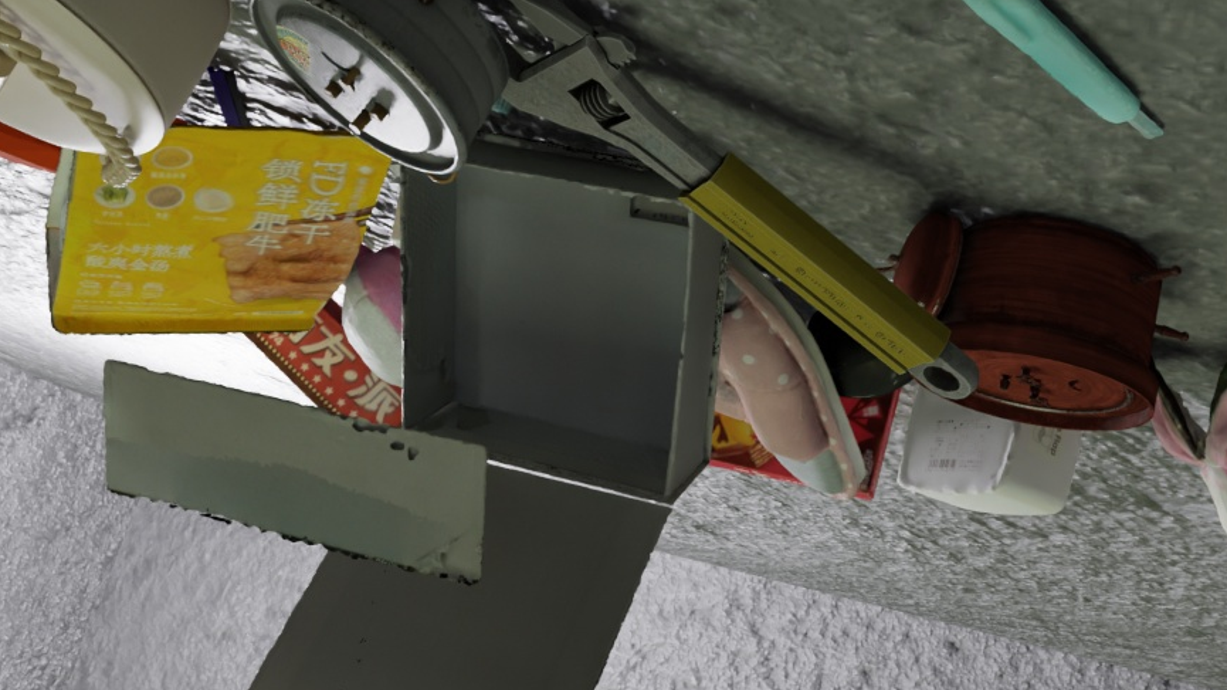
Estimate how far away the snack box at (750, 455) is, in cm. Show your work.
Opposite edges: (716, 415), (885, 453)
Physical span ≈ 12.8 cm
Span in pixels = sqrt((885 - 716)^2 + (453 - 415)^2) = 173 px
Focal length ≈ 1300 px
Depth = focal length * physical span / span in pixels = 1300 * 12.8 / 173 = 96.2 cm
